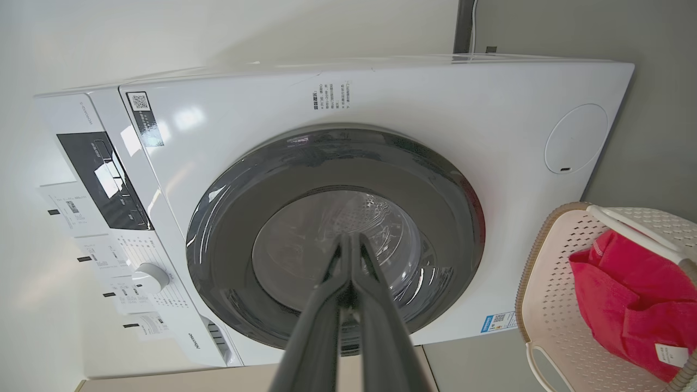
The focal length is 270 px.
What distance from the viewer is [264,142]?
340 millimetres

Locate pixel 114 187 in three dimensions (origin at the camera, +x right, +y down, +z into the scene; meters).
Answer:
(-0.330, -0.015, 0.363)

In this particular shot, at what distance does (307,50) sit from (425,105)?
1.574 ft

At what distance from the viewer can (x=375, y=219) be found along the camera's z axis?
0.454 metres

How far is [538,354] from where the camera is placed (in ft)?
1.399

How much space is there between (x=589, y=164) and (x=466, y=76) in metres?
0.266

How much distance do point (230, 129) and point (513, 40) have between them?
2.052 ft

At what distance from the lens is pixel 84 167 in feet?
1.139

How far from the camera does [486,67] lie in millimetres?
314

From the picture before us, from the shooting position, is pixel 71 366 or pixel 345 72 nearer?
pixel 345 72

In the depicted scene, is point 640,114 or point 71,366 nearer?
point 640,114

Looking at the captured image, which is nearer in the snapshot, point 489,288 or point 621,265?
point 621,265

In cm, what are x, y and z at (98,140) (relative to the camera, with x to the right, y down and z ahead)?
(-32.2, -7.4, 32.8)

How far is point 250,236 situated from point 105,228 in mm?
249

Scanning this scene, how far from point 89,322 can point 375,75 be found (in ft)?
4.272

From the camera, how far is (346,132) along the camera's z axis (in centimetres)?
30.9

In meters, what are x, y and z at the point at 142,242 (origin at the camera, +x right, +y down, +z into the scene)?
(-0.328, 0.071, 0.414)

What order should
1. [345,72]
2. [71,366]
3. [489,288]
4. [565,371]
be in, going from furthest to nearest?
[71,366], [489,288], [565,371], [345,72]

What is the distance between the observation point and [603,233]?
37.3 cm

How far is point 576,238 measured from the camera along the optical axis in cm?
39.1

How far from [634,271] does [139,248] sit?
71.7 centimetres

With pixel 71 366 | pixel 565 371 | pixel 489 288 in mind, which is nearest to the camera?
pixel 565 371

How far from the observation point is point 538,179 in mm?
406
